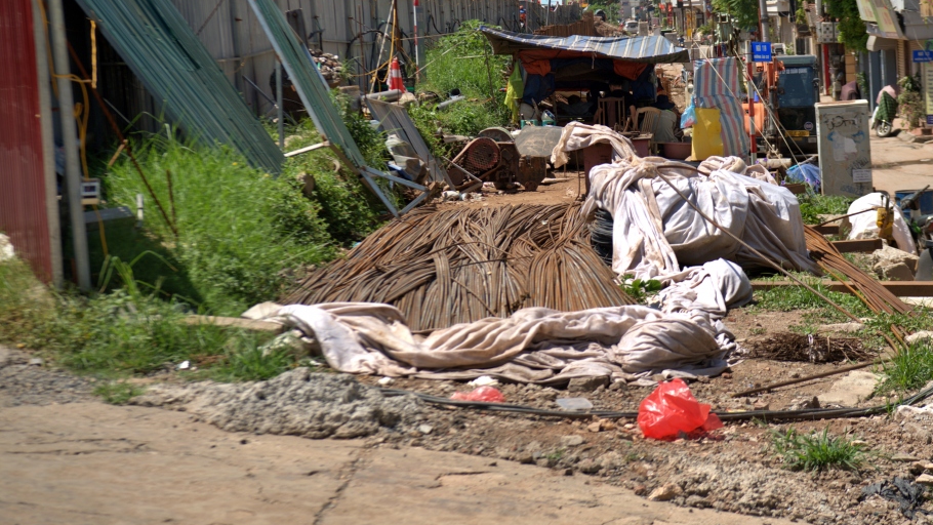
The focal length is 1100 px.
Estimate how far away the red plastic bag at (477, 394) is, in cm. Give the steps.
Endpoints: (450, 397), (504, 399)
Actual size ≈ 31.1 cm
Size in the image = √((504 - 450)² + (399 - 397)²) = 54 px
Depth = focal length · actual size / size in the image = 1100 · 31.1 / 54 = 633.5 cm
